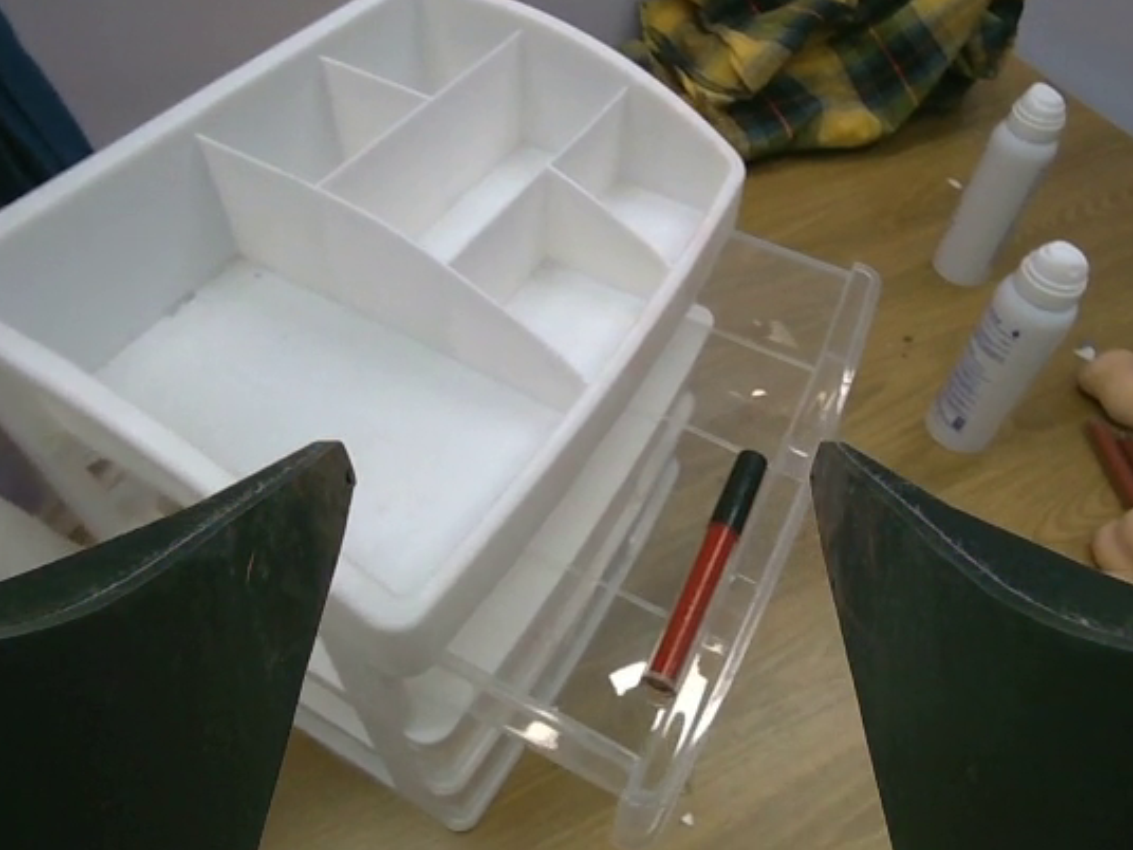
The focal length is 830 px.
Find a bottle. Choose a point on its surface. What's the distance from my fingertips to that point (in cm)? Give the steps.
Where the fingertips would meet: at (578, 463), depth ~ 14.9 cm
Bottle: at (1034, 307), depth ~ 44.2 cm
Forward = object depth - fingertip depth = 44.2 - 14.9 = 29.3 cm
Right of the fingertips ~ 23.2 cm
Down from the fingertips ~ -4.6 cm
Total distance = sqrt(forward**2 + right**2 + down**2) = sqrt(29.3**2 + 23.2**2 + (-4.6)**2) = 37.7 cm
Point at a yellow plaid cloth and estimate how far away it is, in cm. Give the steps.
Pixel: (793, 47)
Opposite edges: (628, 46), (1009, 46)
Apparent span = 1009 - 628 = 381 px
Real span ~ 33.3 cm
Distance = focal length * real span / apparent span = 830 * 33.3 / 381 = 72.5 cm
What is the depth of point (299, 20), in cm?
63.0
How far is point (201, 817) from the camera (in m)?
0.098
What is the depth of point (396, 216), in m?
0.309
